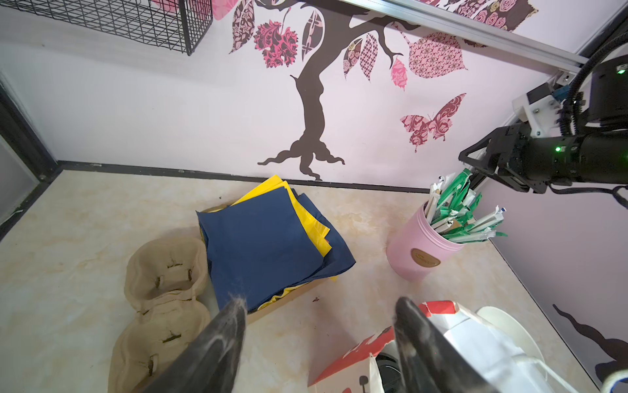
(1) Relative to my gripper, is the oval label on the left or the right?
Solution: right
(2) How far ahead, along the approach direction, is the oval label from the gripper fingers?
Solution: 27.5 cm
